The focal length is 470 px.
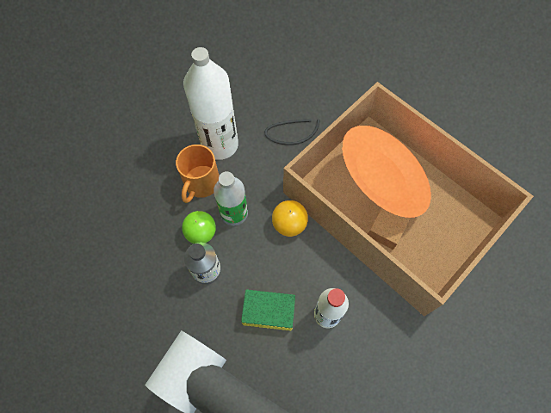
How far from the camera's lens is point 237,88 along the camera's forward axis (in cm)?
119.2

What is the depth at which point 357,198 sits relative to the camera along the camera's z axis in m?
1.068

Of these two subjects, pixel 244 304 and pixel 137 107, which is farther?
pixel 137 107

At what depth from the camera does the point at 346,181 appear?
3.557 ft

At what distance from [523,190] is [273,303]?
548 millimetres

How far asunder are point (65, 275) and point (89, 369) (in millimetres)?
206

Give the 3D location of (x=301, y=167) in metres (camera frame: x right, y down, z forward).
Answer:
(0.057, -0.085, 1.026)

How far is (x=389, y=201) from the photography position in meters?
0.966

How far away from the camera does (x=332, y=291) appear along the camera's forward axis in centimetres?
82.0

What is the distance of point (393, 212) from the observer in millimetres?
924

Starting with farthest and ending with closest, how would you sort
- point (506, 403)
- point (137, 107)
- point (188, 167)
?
point (137, 107) → point (188, 167) → point (506, 403)

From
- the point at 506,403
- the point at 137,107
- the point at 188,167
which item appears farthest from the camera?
the point at 137,107

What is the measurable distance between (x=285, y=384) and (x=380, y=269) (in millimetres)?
294

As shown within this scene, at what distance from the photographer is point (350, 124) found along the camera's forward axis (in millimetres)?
1086

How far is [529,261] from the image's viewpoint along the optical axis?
39.81 inches

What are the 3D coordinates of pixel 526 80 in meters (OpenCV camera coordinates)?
(0.634, -0.319, 1.196)

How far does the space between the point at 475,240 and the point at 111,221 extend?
2.625 ft

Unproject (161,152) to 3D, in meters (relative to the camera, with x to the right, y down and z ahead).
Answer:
(-0.270, -0.127, 1.120)

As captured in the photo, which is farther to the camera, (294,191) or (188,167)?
(188,167)

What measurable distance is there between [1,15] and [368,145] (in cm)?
105.8

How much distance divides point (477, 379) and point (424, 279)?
21.4 centimetres

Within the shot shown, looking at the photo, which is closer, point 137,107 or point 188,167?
point 188,167

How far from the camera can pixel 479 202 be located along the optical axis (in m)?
1.062
